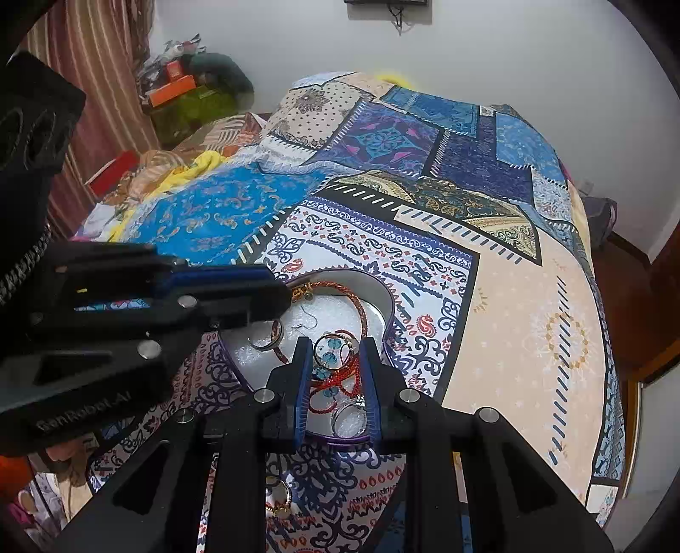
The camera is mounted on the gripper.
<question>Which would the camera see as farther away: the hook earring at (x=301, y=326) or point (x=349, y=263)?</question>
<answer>point (x=349, y=263)</answer>
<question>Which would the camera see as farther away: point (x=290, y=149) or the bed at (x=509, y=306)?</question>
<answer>point (x=290, y=149)</answer>
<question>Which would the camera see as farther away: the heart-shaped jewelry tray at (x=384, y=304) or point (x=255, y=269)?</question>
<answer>heart-shaped jewelry tray at (x=384, y=304)</answer>
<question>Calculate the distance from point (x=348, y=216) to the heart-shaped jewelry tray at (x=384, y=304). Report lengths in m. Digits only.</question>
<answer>0.113</answer>
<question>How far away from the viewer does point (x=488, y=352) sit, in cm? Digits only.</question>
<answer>15.6</answer>
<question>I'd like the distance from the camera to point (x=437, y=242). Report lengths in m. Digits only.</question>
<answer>0.214</answer>
